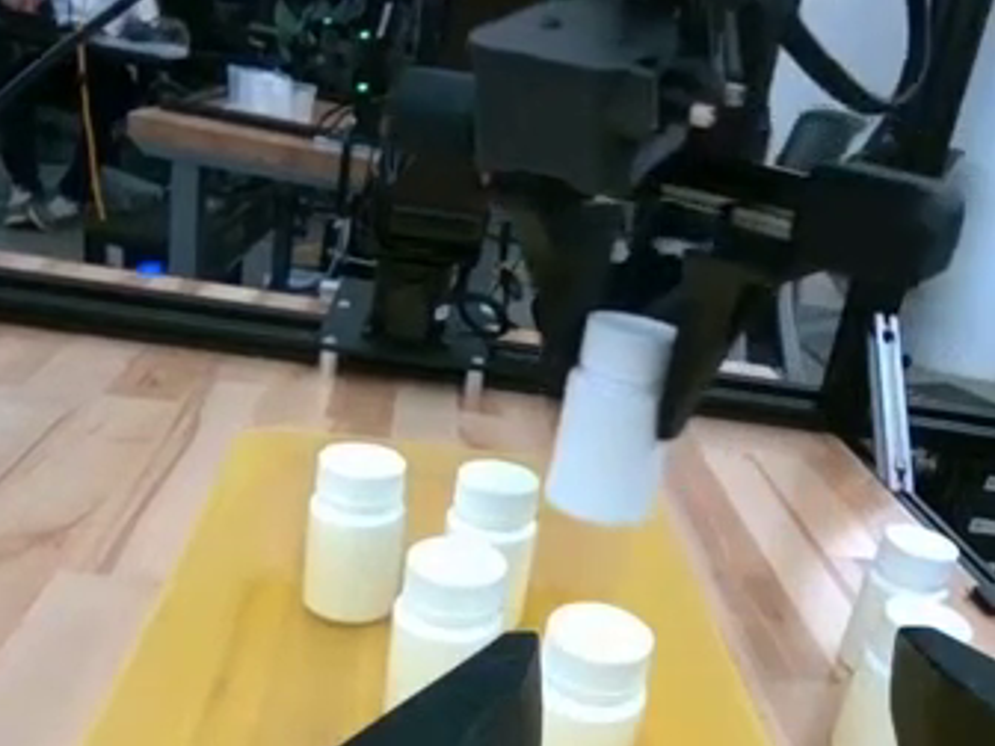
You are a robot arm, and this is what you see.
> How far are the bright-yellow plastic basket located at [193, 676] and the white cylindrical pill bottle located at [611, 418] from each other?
0.173m.
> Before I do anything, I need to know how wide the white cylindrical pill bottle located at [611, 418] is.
0.033m.
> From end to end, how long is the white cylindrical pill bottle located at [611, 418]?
0.075m.
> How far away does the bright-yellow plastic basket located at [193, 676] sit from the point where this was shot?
0.337m.
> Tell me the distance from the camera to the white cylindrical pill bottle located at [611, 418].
0.328m.
